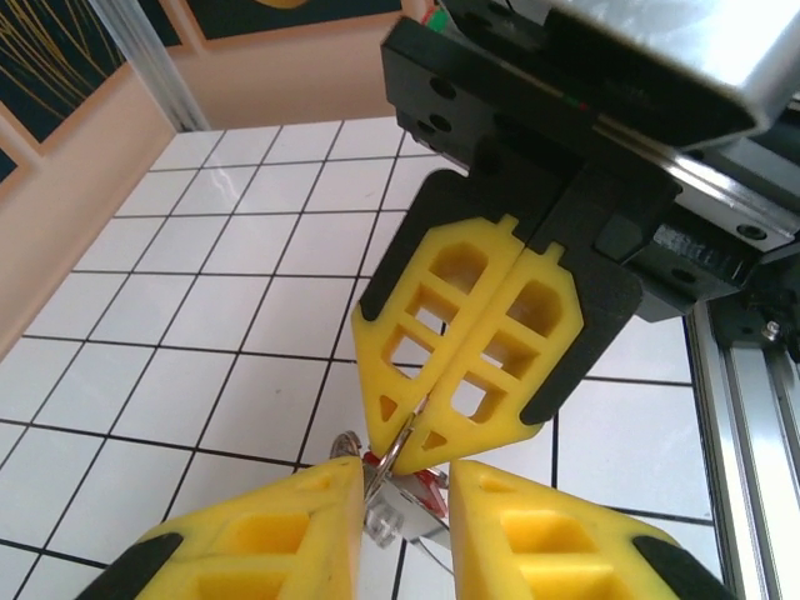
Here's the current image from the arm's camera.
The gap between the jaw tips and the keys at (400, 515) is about 3.3 cm.
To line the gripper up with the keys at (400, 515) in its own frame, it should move 0.1 cm to the left and 2.9 cm down.
